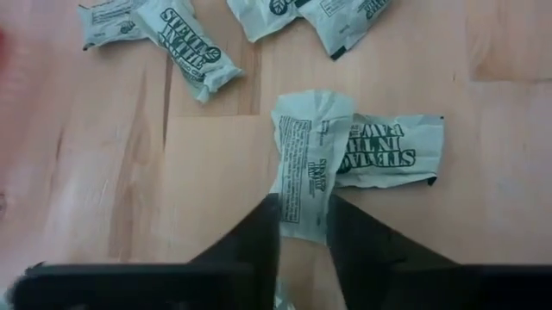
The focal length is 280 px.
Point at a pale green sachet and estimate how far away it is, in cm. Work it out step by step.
Position in the image: (313, 112)
Opposite edges: (288, 236), (317, 91)
Apparent size = √((317 - 288)² + (236 - 91)²) = 148 px
Actual size ≈ 5.6 cm
Distance from the camera = focal length · actual size / apparent size = 280 · 5.6 / 148 = 10.6 cm
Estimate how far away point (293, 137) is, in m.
0.105
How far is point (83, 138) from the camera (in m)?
0.133
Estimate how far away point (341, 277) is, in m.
0.088
